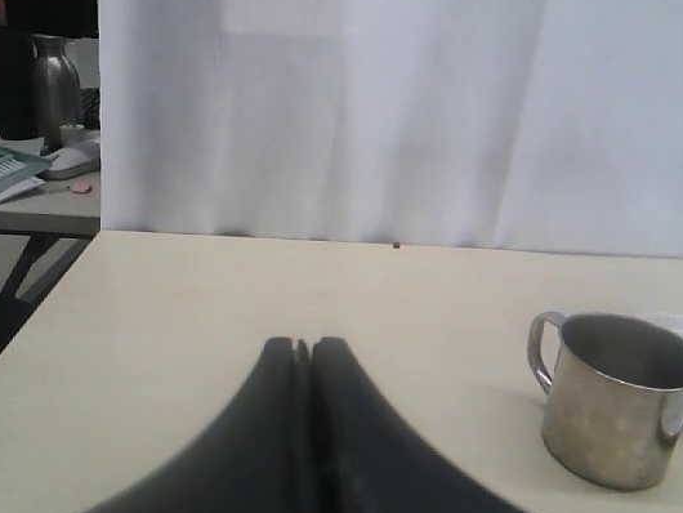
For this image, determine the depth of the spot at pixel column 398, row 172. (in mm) about 669 mm
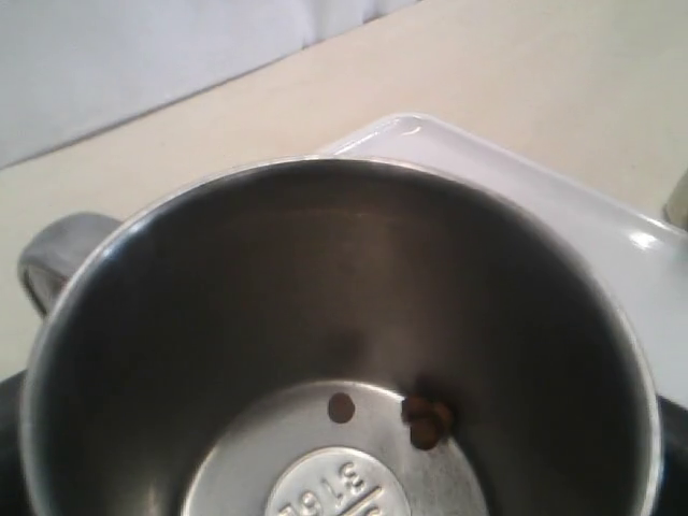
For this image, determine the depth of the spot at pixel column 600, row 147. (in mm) about 406 mm
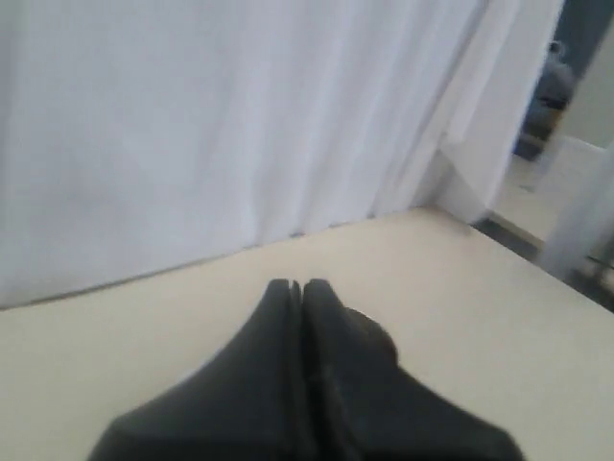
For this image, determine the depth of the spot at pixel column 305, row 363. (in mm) about 99 mm
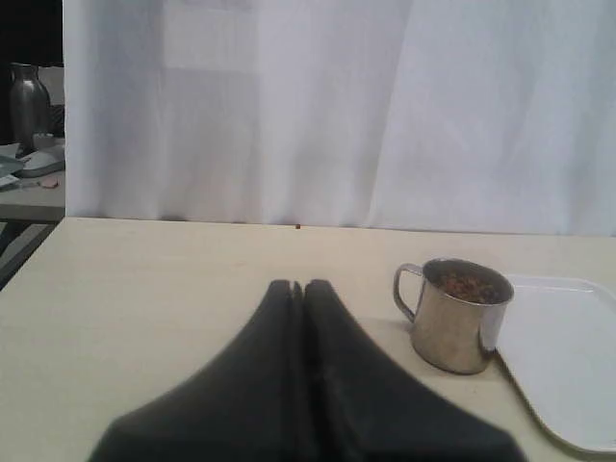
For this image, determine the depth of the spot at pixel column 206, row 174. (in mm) about 668 mm
